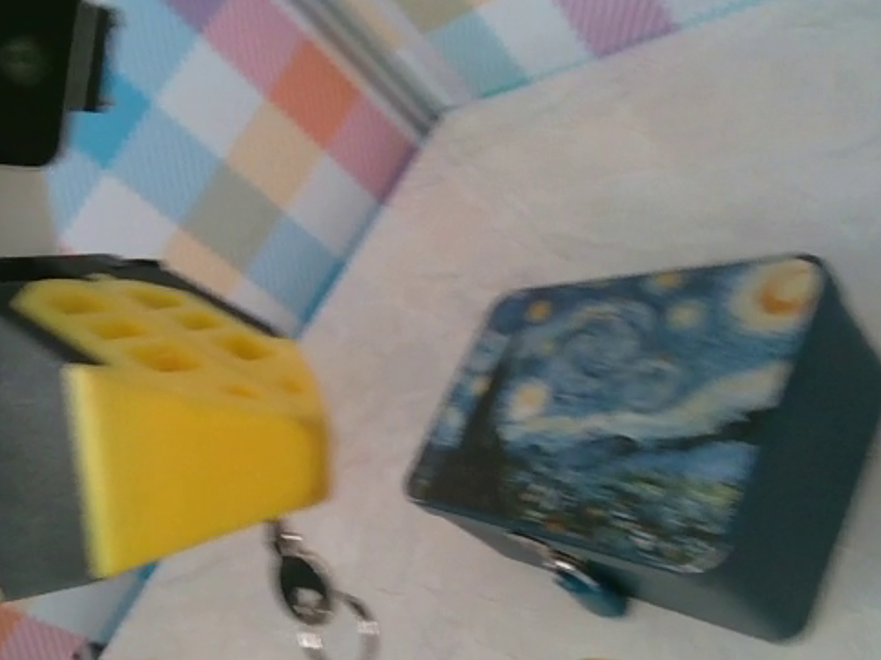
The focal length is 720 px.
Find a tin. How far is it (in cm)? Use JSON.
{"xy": [650, 429], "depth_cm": 27.1}
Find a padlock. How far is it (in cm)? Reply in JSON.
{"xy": [580, 584], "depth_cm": 31.4}
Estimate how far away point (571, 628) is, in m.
0.342
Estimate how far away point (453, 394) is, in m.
0.382
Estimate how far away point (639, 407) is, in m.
0.281
